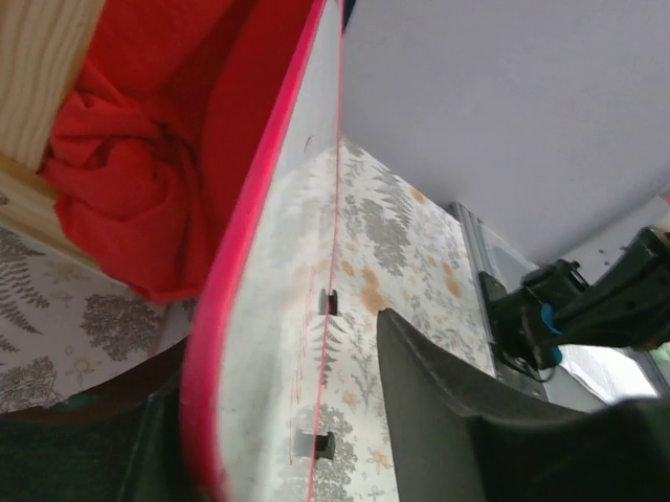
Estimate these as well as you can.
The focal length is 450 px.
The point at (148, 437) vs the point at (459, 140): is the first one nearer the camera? yes
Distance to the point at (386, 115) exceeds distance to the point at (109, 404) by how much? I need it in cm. approx. 80.1 cm
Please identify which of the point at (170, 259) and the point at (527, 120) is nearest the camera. the point at (170, 259)
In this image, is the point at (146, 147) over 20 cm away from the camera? yes
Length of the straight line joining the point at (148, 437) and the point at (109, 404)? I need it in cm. approx. 1.0 cm
